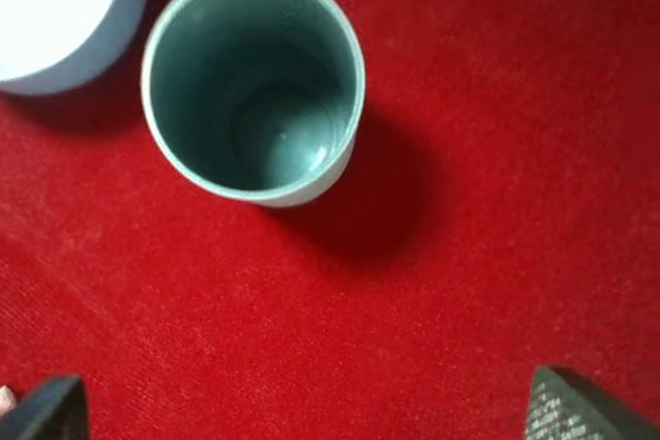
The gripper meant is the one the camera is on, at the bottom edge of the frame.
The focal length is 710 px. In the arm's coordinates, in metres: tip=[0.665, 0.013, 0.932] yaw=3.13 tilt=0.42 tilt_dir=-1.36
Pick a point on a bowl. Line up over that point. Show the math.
Bowl: at (19, 13)
Going straight down, the gripper lands at: (332, 318)
Offset right in the image ≈ -0.142 m
Offset up in the image ≈ 0.140 m
Image right, in the arm's axes = (cos(yaw), sin(yaw)) = (cos(3.13), sin(3.13)) = (-1.000, 0.012)
Image up, in the arm's axes = (-sin(yaw), cos(yaw)) = (-0.012, -1.000)
Move = offset right · image right + offset up · image up = -0.142 · (-1.000, 0.012) + 0.140 · (-0.012, -1.000) = (0.140, -0.142) m
New position = tip + move = (0.665, 0.013) + (0.140, -0.142) = (0.805, -0.129) m
Distance to move = √(0.140² + (-0.142)²) = 0.199 m
Lined up to begin with (within 0.02 m)? 0.199 ≥ 0.02, so no
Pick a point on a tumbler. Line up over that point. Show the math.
Tumbler: at (252, 108)
Going straight down, the gripper lands at: (332, 318)
Offset right in the image ≈ -0.035 m
Offset up in the image ≈ 0.095 m
Image right, in the arm's axes = (cos(yaw), sin(yaw)) = (cos(3.13), sin(3.13)) = (-1.000, 0.012)
Image up, in the arm's axes = (-sin(yaw), cos(yaw)) = (-0.012, -1.000)
Move = offset right · image right + offset up · image up = -0.035 · (-1.000, 0.012) + 0.095 · (-0.012, -1.000) = (0.034, -0.095) m
New position = tip + move = (0.665, 0.013) + (0.034, -0.095) = (0.699, -0.082) m
Distance to move = √(0.034² + (-0.095)²) = 0.101 m
Lined up to begin with (within 0.02 m)? 0.101 ≥ 0.02, so no
